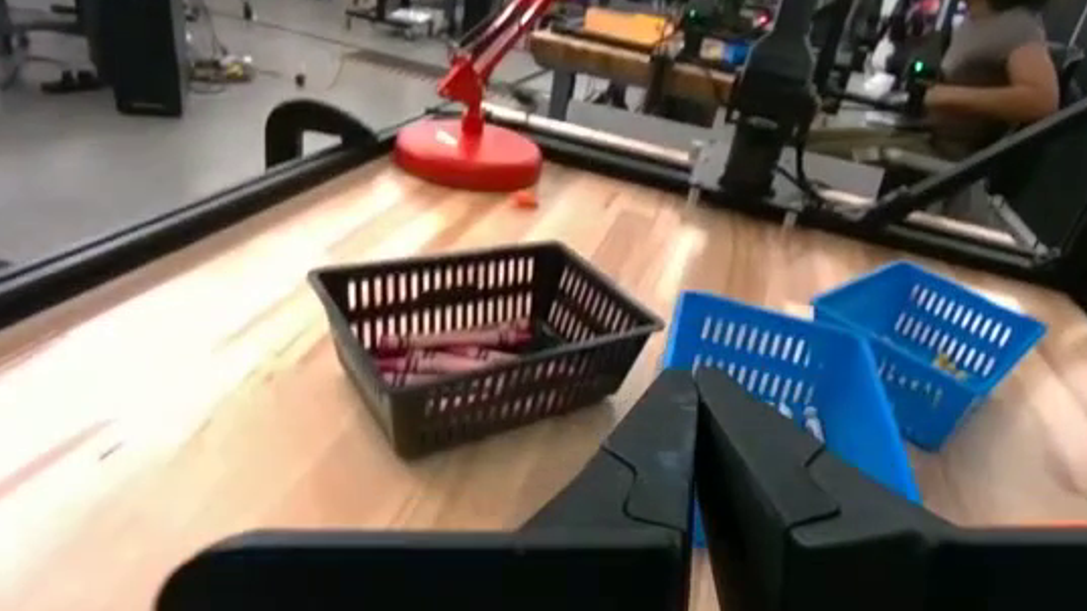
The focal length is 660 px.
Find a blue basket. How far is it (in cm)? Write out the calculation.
Location: (800, 363)
Opposite edges: (676, 305), (895, 424)
Size in pixels = sqrt((895 - 676)^2 + (424 - 305)^2) = 249 px
Real size ≈ 13.5 cm
Depth = focal length * real size / size in pixels = 660 * 13.5 / 249 = 35.8 cm
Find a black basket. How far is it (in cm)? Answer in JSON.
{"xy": [454, 292], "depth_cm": 38.7}
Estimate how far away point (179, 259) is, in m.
0.42
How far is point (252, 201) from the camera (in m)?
0.49
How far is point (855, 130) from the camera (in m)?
1.97
